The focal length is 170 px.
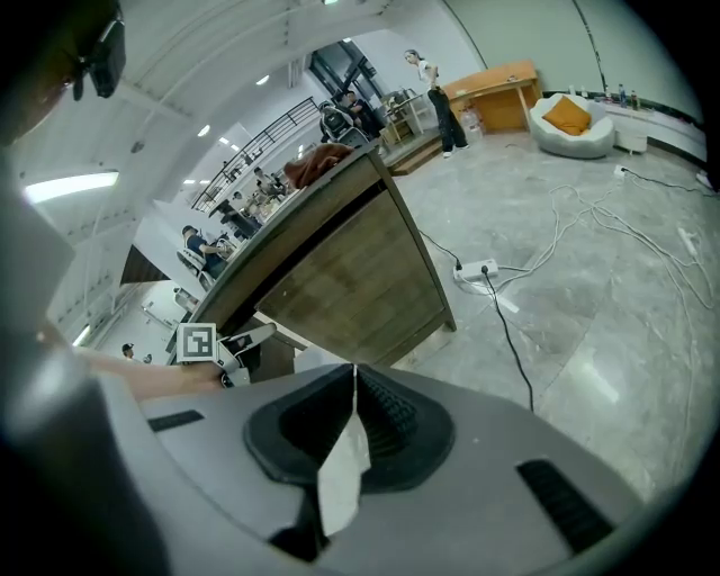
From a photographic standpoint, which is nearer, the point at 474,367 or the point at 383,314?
the point at 383,314

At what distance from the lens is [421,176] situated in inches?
78.73

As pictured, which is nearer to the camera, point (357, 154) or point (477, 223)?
point (357, 154)

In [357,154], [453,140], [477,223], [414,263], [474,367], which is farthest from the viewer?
[453,140]

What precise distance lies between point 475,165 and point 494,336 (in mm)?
1863

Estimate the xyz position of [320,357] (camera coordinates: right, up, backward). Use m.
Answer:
(-0.179, -0.358, -0.757)

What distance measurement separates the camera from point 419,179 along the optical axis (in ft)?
6.46

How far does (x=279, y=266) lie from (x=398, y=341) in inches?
18.28

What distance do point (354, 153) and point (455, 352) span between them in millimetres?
766

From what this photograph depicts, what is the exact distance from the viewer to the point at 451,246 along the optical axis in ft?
3.28

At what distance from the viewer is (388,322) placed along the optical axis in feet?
1.64

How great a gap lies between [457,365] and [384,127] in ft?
16.75

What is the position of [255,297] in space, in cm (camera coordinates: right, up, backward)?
(-21.6, -3.4, -33.0)

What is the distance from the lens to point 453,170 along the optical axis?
161.3 cm

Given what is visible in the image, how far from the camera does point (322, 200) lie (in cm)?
27.7

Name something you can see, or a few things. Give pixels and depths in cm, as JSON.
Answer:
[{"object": "power strip", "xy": [479, 271], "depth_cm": 74.4}, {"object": "cabinet", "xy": [348, 281], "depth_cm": 38.4}]

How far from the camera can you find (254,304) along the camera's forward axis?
0.33 metres

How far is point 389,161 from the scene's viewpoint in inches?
103.87
